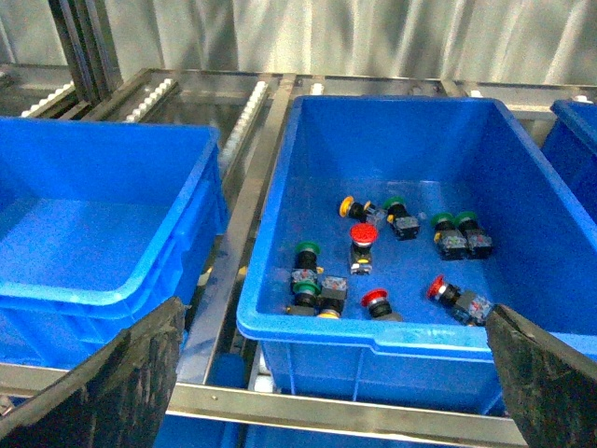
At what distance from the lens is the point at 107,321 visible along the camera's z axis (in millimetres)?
349

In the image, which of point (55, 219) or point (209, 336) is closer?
point (209, 336)

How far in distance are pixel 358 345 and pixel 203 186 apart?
0.995ft

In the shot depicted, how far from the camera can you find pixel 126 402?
0.07 metres

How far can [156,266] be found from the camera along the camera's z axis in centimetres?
37.4

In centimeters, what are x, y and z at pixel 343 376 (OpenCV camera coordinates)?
(4.8, 15.3, 38.7)

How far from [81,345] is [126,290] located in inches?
4.50

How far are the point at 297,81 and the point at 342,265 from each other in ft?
2.02

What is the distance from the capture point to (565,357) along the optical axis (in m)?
0.08

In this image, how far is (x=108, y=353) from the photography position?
75 mm

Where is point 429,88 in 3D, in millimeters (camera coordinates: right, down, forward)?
(346, -372, 976)

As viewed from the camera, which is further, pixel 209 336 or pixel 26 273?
pixel 26 273

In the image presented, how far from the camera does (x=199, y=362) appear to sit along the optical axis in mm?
406

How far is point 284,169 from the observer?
503 millimetres

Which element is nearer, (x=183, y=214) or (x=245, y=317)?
(x=245, y=317)

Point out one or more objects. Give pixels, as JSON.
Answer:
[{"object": "source bin", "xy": [400, 141]}]

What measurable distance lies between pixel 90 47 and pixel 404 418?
104.0 cm

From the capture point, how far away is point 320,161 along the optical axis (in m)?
0.74
